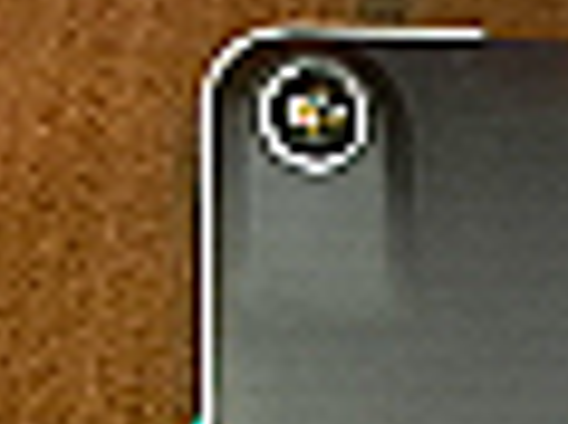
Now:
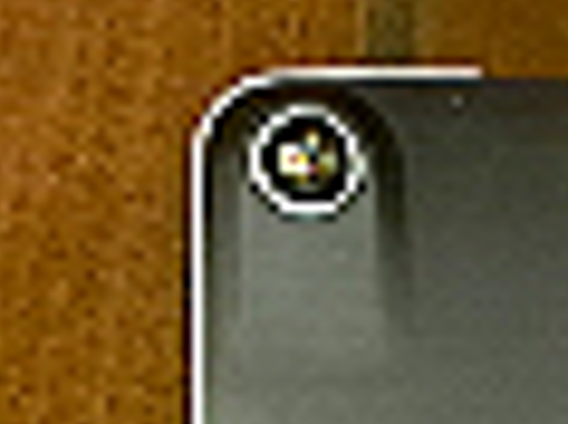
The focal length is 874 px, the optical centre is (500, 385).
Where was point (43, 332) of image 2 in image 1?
[33, 285]
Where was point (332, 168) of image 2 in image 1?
[342, 121]
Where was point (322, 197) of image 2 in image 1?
[332, 149]
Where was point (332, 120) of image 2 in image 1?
[340, 73]
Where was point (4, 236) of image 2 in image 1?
out of view
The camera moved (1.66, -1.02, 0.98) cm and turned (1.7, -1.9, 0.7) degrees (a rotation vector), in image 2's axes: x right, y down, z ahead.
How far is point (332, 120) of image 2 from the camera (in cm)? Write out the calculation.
Same point in image 1: (340, 73)
Lens distortion: small
With the camera's turn undone = (340, 73) rotated by (-1.7, 1.9, -0.7) degrees = (368, 105)
Parallax in x = 368 - 332 = 36 px
Pixels from centre = 368 - 500 = -132 px
Depth = (focal length * move right - pixels from centre * move ahead) / parallax = (874 * 1.66 - (-132) * 0.98) / 36 = (1450.84 - (-129.36)) / 36 = 1580.2 / 36 = 43.9 cm
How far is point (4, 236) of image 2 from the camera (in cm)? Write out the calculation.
Same point in image 1: out of view, so can't triangulate
Estimated depth ~ 66.5 cm
